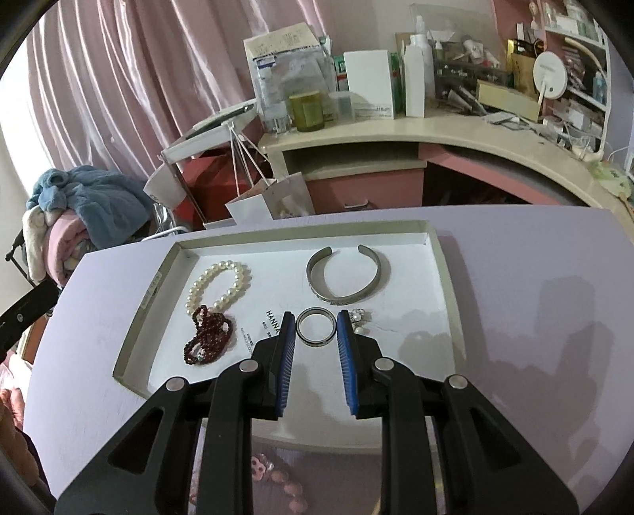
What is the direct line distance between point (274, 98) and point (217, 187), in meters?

0.267 meters.

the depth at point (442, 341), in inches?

6.3 inches.

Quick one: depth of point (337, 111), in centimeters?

53.4 centimeters.

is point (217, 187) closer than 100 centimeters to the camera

Yes.

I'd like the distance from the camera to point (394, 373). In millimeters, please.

73 millimeters.

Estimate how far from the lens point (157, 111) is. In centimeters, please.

65.9 centimeters.

